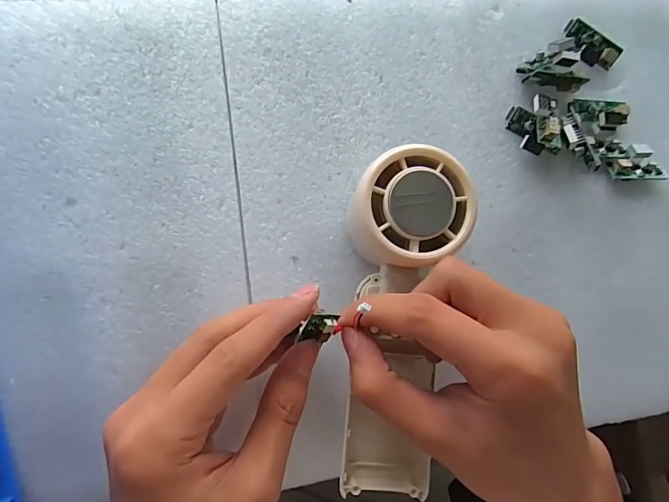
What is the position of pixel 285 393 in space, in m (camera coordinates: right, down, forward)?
(-0.021, 0.061, 0.176)

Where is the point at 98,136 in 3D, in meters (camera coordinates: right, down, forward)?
(-0.125, -0.060, 0.220)

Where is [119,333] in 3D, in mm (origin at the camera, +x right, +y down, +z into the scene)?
(-112, 43, 214)

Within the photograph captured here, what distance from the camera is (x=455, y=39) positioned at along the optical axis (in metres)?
0.252

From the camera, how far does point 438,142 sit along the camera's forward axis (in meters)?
0.244

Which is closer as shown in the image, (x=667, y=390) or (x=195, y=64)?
(x=195, y=64)

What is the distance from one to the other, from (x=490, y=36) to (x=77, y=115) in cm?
24.4

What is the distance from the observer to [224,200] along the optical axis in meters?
0.226

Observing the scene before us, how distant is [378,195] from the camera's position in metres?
0.184

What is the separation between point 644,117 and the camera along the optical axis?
26.7 centimetres

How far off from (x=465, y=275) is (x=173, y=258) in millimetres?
150

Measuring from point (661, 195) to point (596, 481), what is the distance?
186 mm

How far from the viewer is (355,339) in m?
0.186

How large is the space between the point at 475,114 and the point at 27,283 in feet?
0.869

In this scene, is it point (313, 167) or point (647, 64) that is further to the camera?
point (647, 64)

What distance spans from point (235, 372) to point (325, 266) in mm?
88

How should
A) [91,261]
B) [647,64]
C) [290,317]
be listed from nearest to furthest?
[290,317] < [91,261] < [647,64]

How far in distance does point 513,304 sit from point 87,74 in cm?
24.1

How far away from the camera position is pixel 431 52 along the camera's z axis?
9.80 inches

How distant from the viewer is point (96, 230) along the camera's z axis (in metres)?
0.217

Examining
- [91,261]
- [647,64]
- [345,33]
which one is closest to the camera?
[91,261]

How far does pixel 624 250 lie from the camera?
0.848 feet

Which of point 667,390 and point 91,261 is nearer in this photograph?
point 91,261
